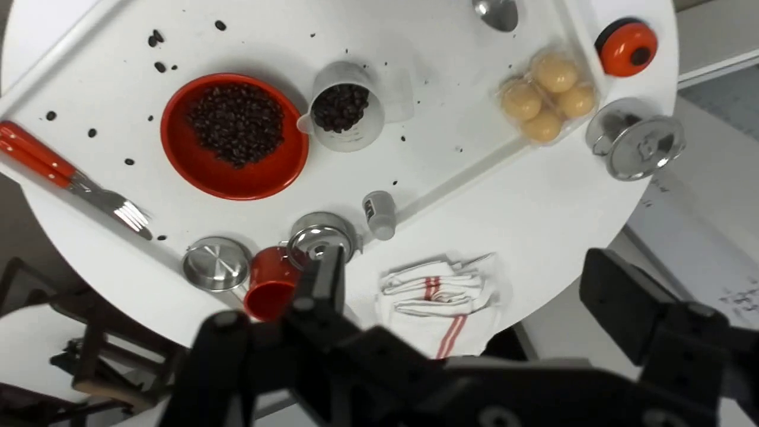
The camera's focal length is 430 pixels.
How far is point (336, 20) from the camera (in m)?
0.48
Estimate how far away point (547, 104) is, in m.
0.54
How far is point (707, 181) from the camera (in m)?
0.80
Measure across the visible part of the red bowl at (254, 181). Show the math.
Actual size ~ 15.9 cm
Opposite edges: (168, 104), (301, 171)
Size in pixels = sqrt((301 - 168)**2 + (171 - 104)**2) = 149 px
